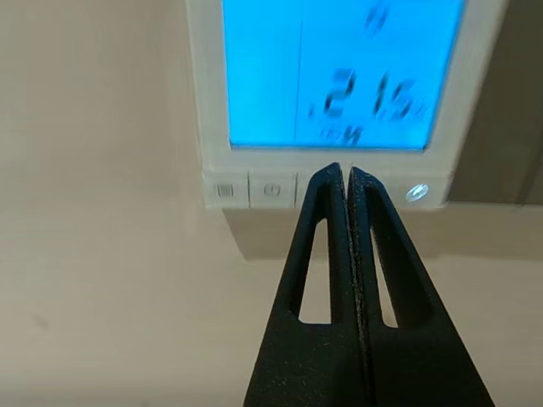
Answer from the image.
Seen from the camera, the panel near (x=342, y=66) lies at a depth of 13.7 cm.
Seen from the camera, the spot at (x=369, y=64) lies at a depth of 13.6 cm.
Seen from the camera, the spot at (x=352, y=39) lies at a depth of 13.1 cm.
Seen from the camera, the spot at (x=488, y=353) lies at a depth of 25.6 cm.
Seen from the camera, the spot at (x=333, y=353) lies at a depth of 7.8 cm.
